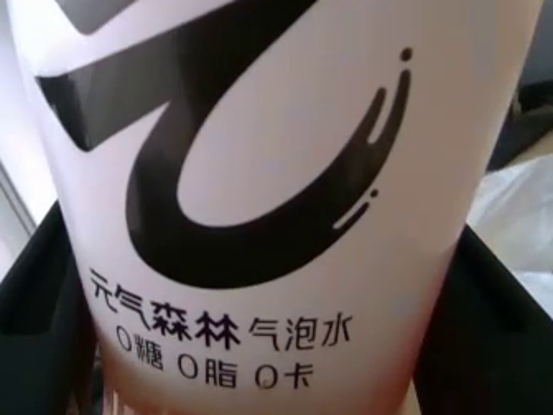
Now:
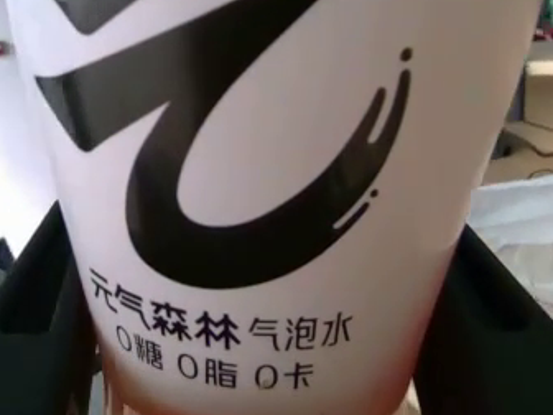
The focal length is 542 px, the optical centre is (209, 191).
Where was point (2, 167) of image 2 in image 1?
hidden
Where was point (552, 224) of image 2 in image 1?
out of view
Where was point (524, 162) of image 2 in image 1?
out of view
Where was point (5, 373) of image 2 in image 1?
on the gripper
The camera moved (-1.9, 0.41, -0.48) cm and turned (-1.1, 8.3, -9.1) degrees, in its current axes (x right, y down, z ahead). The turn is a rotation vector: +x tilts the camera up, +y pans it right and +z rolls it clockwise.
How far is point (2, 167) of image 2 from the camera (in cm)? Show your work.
Match in image 1: hidden, so can't triangulate
Estimated depth ≈ 346.8 cm
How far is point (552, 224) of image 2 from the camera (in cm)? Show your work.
Match in image 1: out of view, so can't triangulate
Estimated depth ≈ 57.7 cm
